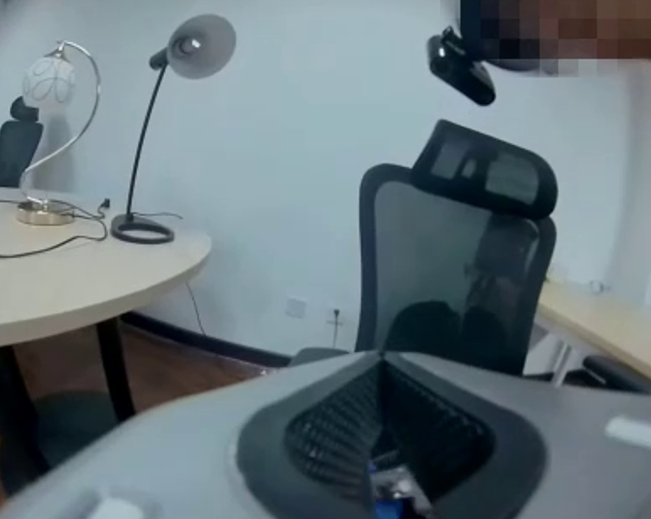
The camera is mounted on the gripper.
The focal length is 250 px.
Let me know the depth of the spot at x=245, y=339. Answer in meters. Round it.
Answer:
~1.27 m
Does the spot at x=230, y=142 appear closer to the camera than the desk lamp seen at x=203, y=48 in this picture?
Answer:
nope
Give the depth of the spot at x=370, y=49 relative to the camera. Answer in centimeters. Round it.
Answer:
~86 cm
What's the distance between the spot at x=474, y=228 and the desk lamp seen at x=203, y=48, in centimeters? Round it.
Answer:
~64 cm
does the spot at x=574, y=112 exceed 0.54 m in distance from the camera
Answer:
yep
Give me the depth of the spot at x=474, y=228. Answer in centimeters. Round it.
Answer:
~45 cm
